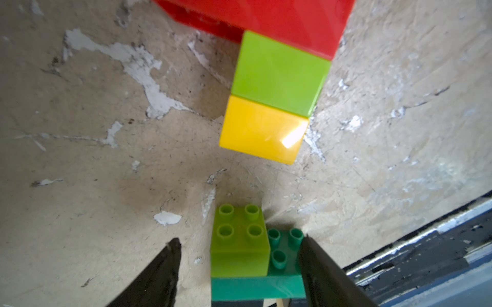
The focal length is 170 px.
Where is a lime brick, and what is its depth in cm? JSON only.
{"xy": [239, 255], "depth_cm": 9.0}
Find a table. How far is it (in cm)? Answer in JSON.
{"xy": [80, 133], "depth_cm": 9.5}
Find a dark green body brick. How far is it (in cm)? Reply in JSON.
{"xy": [284, 247], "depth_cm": 11.2}
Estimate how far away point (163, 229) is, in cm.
12.1
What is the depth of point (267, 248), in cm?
9.1
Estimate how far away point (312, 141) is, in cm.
10.4
